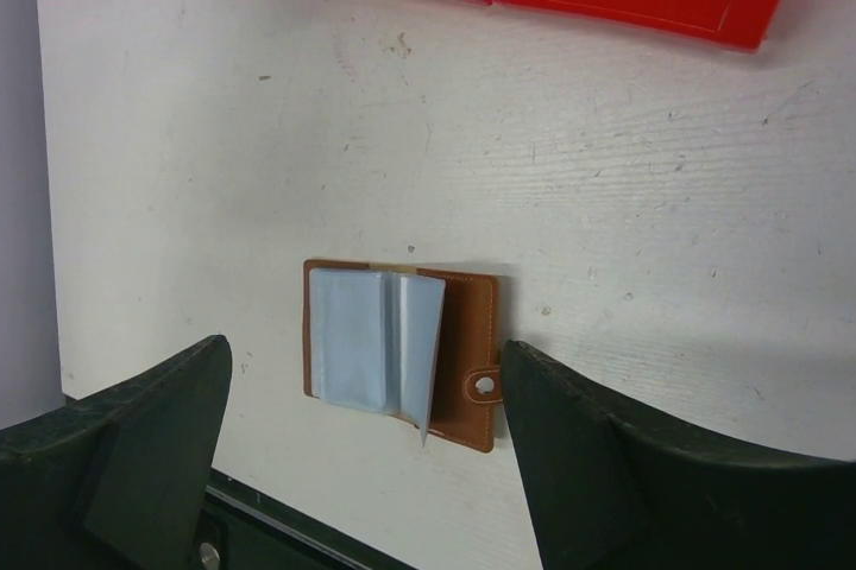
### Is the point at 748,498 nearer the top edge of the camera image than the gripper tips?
No.

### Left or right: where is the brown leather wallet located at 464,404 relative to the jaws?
The brown leather wallet located at 464,404 lies to the gripper's right.

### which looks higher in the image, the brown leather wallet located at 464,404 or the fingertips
The fingertips are higher in the image.

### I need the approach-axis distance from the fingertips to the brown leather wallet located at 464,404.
Along the tool axis, the brown leather wallet located at 464,404 sits beyond the tool tip by 6.4cm.

